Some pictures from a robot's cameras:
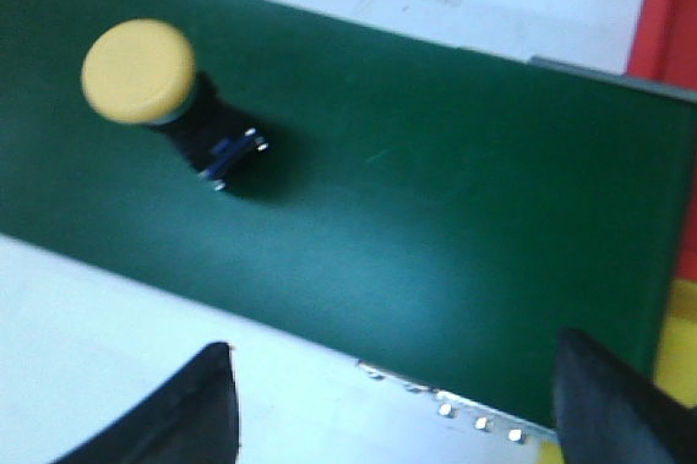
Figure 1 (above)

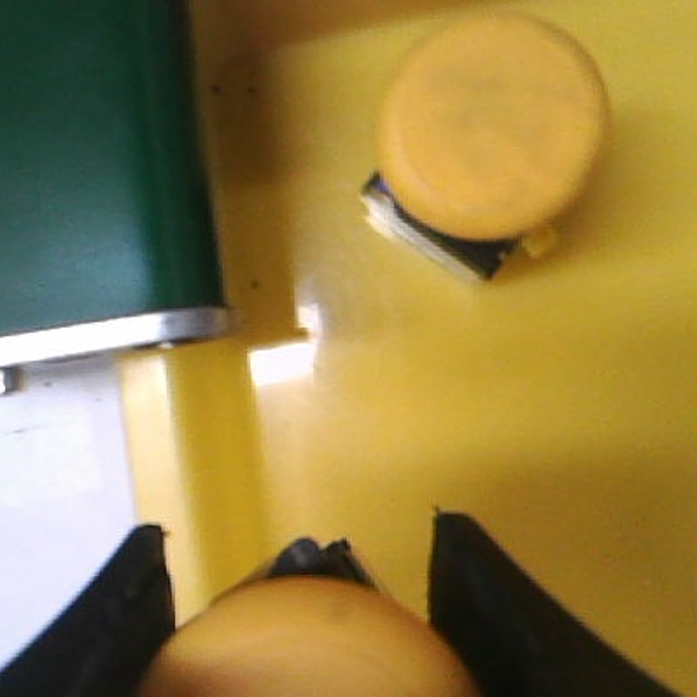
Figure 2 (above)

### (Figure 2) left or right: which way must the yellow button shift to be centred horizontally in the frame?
Left

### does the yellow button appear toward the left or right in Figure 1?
Left

